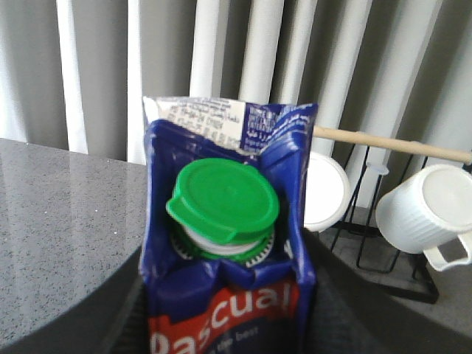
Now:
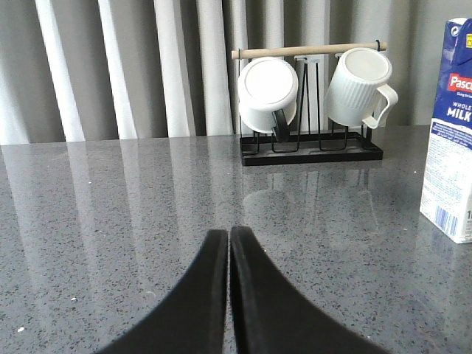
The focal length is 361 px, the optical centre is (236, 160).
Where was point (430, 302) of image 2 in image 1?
out of view
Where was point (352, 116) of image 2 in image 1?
[410, 245]
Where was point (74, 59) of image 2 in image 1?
[87, 62]
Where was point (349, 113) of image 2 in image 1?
[408, 241]
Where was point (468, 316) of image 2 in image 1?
out of view
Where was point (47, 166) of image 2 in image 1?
[28, 196]
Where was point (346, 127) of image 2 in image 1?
[399, 250]
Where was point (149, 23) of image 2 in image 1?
[184, 36]
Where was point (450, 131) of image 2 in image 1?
out of view
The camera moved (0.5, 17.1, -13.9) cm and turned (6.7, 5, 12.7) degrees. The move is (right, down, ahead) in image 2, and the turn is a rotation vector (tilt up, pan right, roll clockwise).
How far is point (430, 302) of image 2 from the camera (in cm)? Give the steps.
Match in image 1: out of view, so can't triangulate
Depth by eye ≈ 27.2 cm
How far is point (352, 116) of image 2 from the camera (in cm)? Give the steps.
Match in image 1: (410, 245)
Lens distortion: small
Without the rotation = (410, 245) rotated by (-6.7, -5, -12.7) degrees = (396, 249)
Parallax in y = 249 − 116 = 133 px
Pixels from centre = 249 − 160 = 89 px
Depth = (focal length × move down − pixels from centre × move ahead) / parallax = (361 × 17.1 − 89 × (-13.9)) / 133 = (6173.1 − (-1237.1)) / 133 = 7410.2 / 133 = 55.7 cm
